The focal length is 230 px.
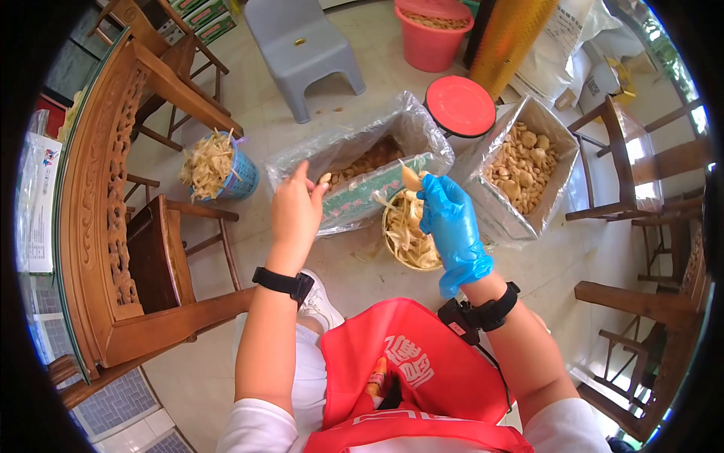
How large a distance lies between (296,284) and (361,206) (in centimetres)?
33.0

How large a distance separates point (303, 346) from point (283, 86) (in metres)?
0.762

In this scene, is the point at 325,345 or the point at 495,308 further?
the point at 325,345

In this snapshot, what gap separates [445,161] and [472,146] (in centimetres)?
16.6

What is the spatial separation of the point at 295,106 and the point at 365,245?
1.866 ft

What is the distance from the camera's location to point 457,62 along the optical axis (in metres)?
0.814

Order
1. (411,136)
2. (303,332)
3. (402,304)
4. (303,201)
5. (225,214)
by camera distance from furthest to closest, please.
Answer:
(225,214) → (411,136) → (402,304) → (303,332) → (303,201)

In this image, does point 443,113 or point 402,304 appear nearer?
point 402,304

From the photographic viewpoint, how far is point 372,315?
0.478m

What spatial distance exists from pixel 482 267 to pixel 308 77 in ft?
2.475

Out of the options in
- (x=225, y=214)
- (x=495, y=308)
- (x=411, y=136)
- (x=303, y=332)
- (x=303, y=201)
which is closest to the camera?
(x=495, y=308)

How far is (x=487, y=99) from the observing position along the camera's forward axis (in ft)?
1.861

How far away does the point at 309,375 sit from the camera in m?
0.331

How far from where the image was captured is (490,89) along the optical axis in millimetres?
687

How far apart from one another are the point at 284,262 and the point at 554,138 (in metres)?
0.817

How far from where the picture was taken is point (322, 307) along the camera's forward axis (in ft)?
2.325

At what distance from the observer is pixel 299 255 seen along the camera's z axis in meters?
0.283

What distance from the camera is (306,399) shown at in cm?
29.5

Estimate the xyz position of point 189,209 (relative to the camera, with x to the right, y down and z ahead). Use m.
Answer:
(-0.560, -0.047, 0.568)

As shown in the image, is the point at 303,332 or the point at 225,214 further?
the point at 225,214

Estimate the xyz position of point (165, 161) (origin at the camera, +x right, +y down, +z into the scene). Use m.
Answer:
(-1.208, -0.379, 0.948)

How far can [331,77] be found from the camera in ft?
2.770

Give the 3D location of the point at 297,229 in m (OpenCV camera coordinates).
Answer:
(-0.090, 0.006, 0.286)
